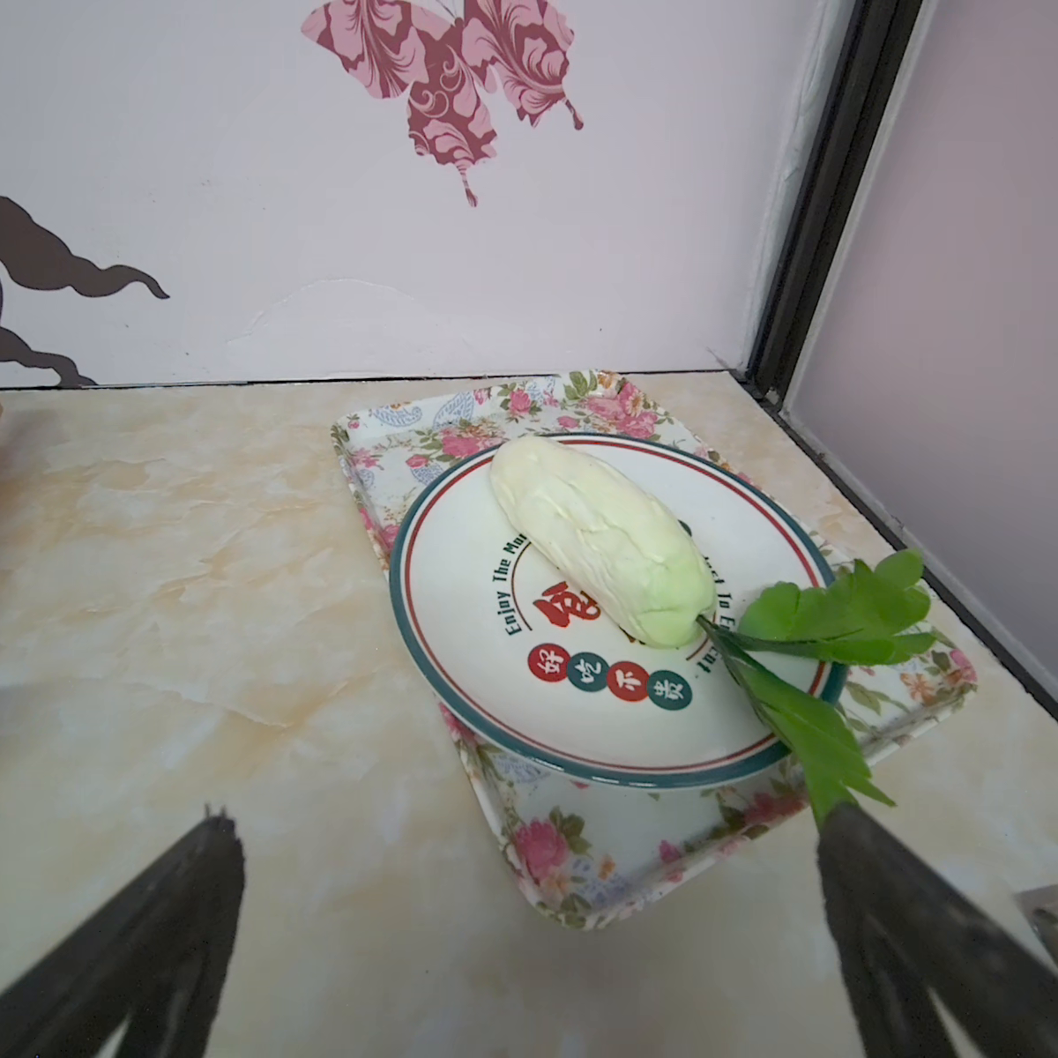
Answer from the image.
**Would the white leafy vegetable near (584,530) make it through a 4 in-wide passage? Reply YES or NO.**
YES.

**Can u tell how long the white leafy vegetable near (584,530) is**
4.9 in.

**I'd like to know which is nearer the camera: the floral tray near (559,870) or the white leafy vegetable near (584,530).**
The floral tray.

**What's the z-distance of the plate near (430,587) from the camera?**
10.6 in.

